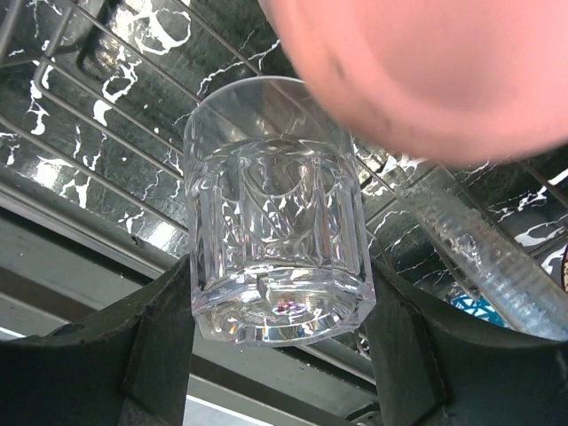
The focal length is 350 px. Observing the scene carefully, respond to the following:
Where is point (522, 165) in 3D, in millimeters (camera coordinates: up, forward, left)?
(34, 227, -155)

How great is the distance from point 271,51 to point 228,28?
2.4cm

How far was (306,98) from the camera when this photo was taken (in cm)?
13.0

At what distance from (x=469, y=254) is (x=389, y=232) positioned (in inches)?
4.48

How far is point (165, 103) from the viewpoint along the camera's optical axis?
19.8 cm

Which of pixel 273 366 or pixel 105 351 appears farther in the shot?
pixel 273 366

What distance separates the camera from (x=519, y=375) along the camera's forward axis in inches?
1.94

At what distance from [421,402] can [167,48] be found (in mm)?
191

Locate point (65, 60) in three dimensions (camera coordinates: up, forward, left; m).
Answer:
(0.083, 0.184, 0.119)

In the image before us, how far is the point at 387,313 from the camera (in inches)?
4.08

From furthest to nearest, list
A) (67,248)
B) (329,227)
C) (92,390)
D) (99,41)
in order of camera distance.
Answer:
(67,248)
(99,41)
(329,227)
(92,390)

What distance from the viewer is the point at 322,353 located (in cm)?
34.6

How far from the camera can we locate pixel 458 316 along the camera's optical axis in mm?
83

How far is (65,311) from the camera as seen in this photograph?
28.9 centimetres

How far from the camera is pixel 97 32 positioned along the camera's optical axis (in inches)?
6.95

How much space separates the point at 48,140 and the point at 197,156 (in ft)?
0.470

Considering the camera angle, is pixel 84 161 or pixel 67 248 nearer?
pixel 84 161
